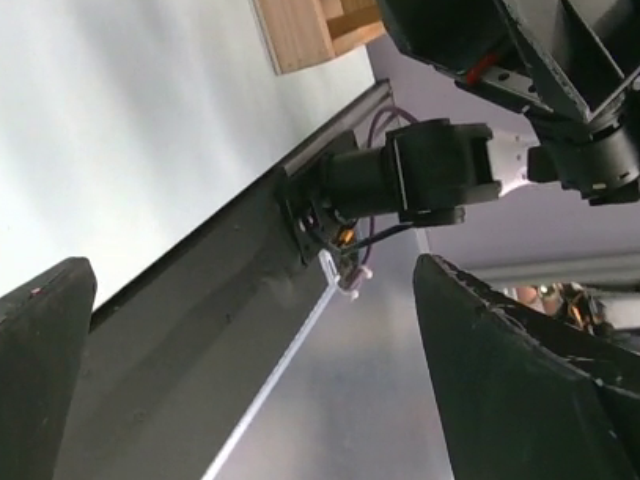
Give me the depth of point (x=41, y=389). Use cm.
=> Roughly 11.3 cm.
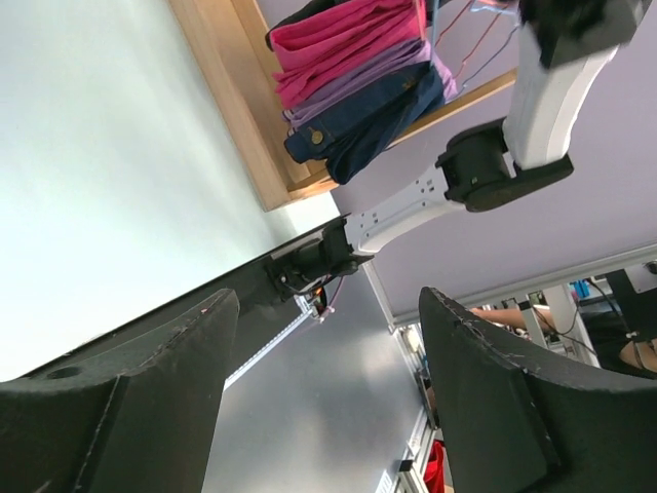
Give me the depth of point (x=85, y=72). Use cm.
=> Roughly 50.4 cm.
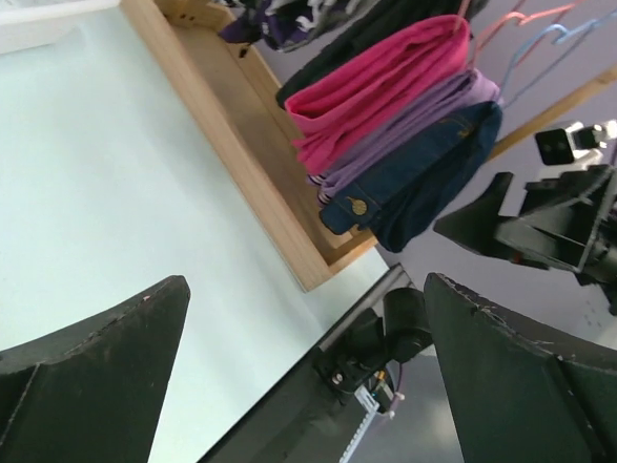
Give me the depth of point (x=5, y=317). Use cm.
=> Roughly 34.1 cm.
